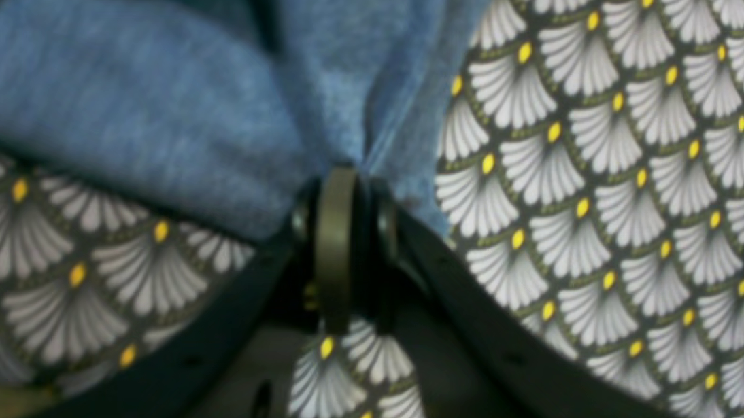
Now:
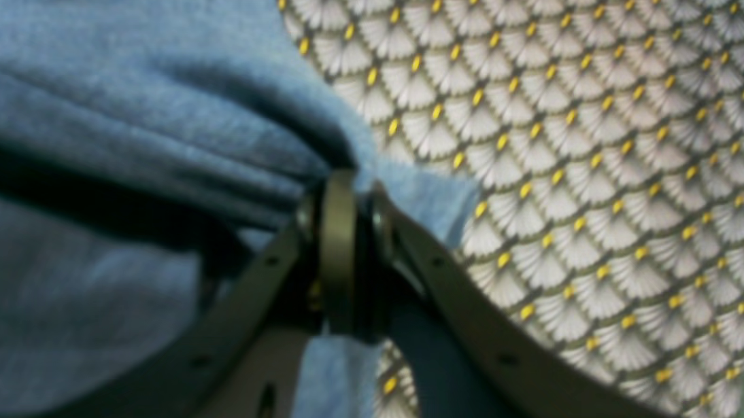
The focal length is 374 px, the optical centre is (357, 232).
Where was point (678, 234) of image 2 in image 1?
out of view
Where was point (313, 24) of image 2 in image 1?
out of view
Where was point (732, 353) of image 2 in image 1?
out of view
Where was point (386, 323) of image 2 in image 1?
on the gripper
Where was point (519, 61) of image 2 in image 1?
out of view
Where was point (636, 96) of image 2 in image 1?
out of view
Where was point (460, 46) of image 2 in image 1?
out of view
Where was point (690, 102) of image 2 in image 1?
out of view
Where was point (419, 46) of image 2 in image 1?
out of view
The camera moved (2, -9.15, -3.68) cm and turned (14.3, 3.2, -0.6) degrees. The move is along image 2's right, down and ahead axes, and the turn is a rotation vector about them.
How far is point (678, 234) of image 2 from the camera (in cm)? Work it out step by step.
In image 1: out of view, so can't triangulate
Depth by eye ≈ 21.7 cm
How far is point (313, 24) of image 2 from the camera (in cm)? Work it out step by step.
In image 1: out of view, so can't triangulate
Depth by eye ≈ 18.6 cm
